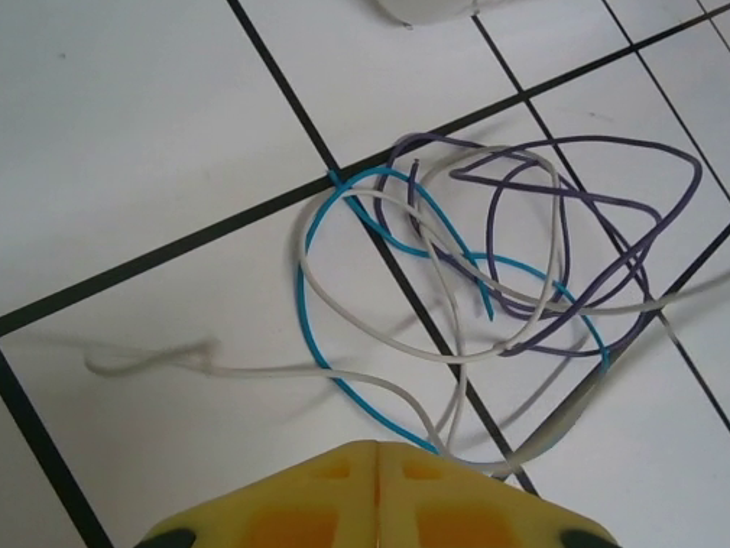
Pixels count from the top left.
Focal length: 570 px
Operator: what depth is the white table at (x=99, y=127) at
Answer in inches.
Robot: ~5.6 in
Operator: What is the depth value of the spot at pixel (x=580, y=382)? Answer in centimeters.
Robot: ~19.4 cm
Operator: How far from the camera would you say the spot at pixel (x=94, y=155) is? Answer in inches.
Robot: ~5.5 in
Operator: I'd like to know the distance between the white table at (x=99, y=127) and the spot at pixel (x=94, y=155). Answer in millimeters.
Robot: ~8 mm
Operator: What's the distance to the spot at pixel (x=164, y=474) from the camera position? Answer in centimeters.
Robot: ~12.6 cm
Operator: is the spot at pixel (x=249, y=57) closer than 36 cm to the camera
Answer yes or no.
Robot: yes
